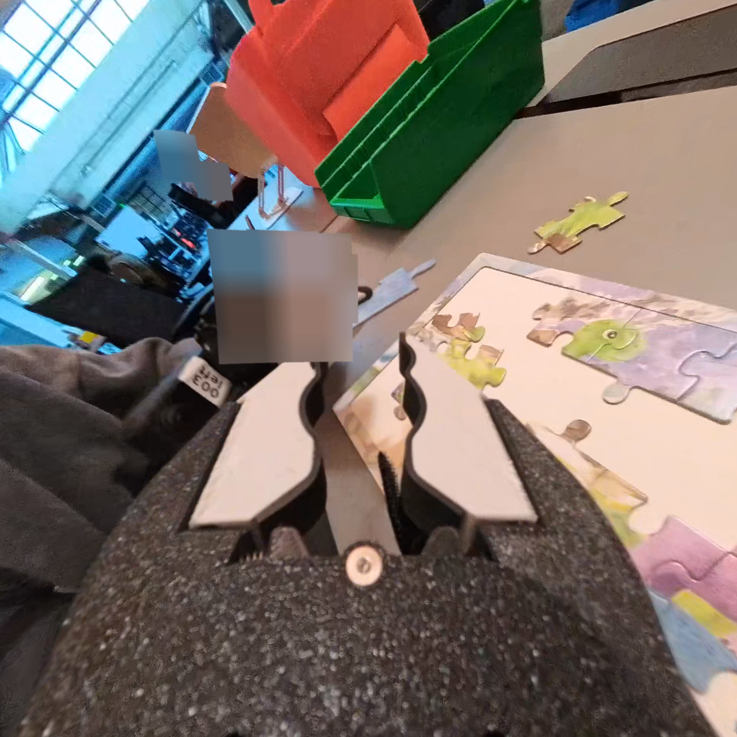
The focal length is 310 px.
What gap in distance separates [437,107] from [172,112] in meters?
6.807

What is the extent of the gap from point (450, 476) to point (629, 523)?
132mm

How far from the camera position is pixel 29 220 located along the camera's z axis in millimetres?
4894

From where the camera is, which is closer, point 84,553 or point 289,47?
point 84,553

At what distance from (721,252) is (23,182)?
733.0 cm

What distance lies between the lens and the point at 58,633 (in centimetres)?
24.3

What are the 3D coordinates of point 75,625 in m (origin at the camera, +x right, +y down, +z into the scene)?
(-0.046, 0.040, 0.048)

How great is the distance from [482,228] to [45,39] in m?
6.846

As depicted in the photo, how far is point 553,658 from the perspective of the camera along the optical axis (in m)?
0.042

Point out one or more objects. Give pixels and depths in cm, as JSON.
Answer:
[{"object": "grey sleeve", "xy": [60, 438], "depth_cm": 31.5}, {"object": "green bin", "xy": [434, 119], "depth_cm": 36.3}]

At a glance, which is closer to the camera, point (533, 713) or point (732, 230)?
point (533, 713)

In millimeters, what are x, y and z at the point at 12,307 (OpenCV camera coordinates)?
(-5264, -906, 4577)

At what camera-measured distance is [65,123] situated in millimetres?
4477

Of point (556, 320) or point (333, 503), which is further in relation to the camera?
point (333, 503)

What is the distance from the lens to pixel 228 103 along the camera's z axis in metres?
0.730

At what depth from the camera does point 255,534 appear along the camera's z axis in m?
0.063

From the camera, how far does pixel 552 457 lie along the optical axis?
76 mm

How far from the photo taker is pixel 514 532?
0.198 ft
